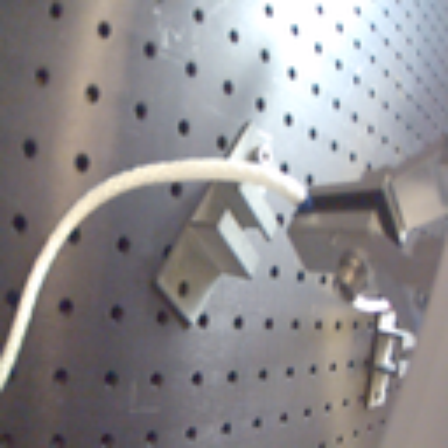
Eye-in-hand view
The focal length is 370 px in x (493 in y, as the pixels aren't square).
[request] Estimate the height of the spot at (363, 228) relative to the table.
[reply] Measured up from the table, the spot at (363, 228) is at 4.2 inches.
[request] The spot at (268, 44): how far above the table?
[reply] The spot at (268, 44) is 0.0 inches above the table.
